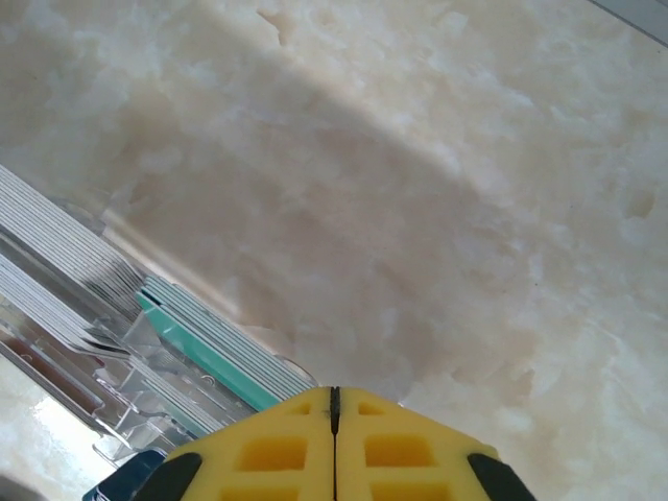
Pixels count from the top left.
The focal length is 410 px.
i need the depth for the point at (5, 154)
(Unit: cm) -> ~24.4 cm
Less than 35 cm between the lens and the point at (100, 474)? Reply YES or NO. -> YES
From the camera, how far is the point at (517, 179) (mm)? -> ~220 mm
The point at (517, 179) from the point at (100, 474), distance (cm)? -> ~27.5 cm
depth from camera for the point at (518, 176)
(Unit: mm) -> ~221 mm
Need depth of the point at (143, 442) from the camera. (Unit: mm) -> ~211 mm
